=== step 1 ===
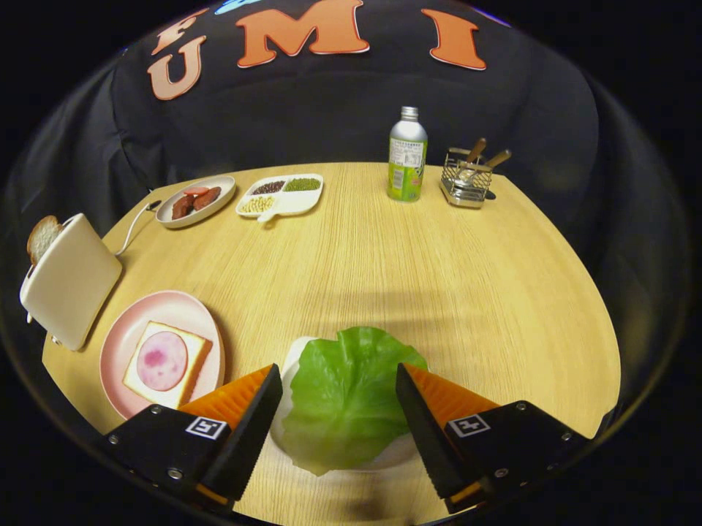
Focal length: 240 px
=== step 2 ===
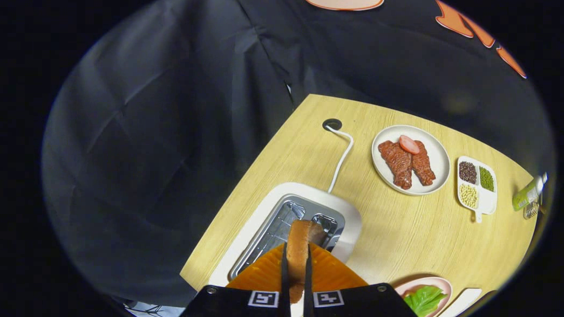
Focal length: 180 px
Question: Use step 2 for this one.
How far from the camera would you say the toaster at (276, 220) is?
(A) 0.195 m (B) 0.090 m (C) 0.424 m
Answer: A

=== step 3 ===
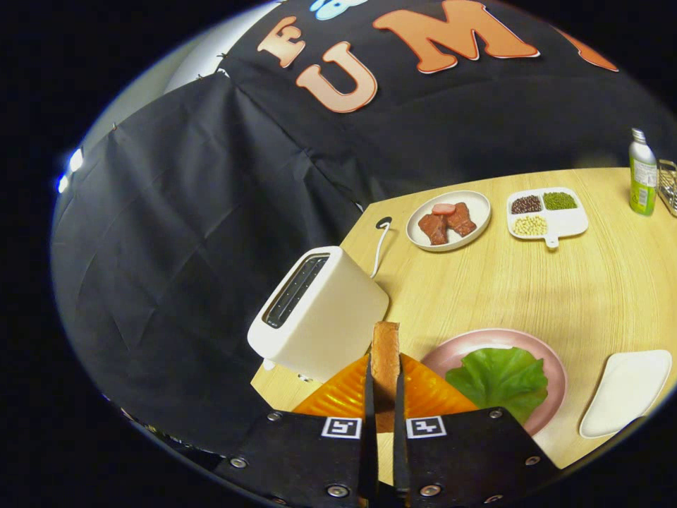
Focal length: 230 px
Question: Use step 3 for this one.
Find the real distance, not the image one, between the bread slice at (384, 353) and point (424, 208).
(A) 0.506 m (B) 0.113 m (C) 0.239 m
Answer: A

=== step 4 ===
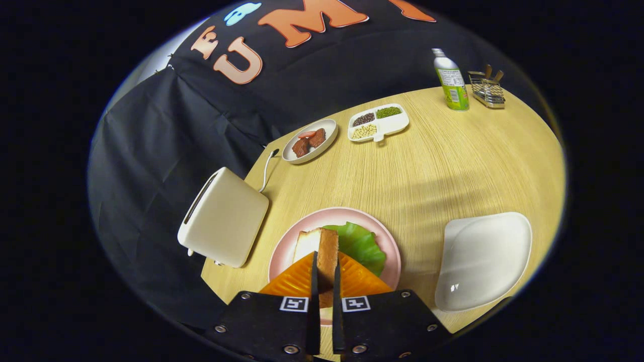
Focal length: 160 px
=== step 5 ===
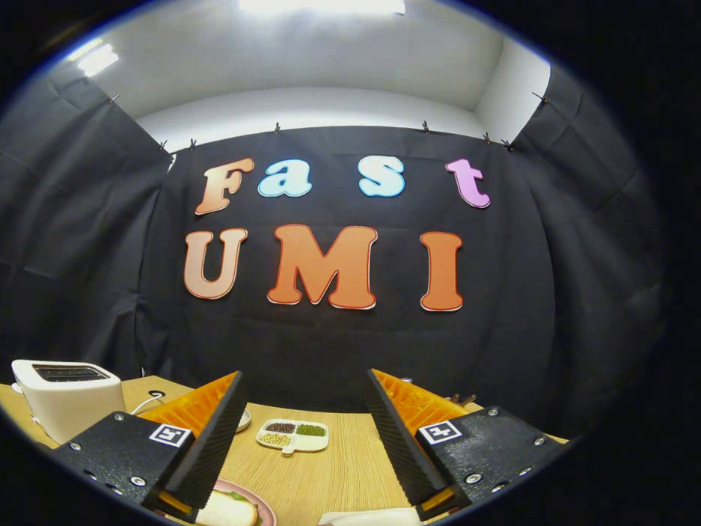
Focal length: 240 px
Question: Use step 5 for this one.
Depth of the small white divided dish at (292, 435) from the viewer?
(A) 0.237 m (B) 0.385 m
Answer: B

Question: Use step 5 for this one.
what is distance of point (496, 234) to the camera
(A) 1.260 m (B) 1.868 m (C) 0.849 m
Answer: C

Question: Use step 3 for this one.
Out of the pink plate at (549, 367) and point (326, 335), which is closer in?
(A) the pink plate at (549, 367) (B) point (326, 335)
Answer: A

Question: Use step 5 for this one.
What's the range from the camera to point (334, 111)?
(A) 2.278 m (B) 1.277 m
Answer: B

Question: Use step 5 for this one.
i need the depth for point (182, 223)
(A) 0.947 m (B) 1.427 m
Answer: A

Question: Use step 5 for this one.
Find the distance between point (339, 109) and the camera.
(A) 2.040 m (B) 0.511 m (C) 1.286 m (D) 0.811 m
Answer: C

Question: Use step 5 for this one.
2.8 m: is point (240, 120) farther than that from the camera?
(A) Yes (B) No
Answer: B

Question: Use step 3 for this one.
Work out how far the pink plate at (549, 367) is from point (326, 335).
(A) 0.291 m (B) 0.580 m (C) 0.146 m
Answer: A

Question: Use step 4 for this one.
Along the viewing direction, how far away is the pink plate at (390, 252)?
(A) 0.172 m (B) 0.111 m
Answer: A

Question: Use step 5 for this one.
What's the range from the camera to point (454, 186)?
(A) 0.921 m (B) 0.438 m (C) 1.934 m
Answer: A

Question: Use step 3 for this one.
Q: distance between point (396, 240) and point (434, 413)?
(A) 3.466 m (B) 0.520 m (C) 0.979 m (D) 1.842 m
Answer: B

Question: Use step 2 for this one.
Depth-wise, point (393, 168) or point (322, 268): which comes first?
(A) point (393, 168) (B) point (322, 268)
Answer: B

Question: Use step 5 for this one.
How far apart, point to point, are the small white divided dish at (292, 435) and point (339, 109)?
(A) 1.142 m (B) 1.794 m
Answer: B

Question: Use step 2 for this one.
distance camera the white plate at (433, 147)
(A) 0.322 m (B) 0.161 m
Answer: A

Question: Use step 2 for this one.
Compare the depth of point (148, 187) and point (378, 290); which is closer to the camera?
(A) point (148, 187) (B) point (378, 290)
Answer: B

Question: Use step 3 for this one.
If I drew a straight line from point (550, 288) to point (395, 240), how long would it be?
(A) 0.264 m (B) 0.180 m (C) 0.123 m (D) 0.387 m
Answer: D

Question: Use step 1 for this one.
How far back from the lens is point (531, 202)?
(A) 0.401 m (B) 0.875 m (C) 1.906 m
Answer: A

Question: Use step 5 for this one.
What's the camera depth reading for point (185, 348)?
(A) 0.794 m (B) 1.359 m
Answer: A

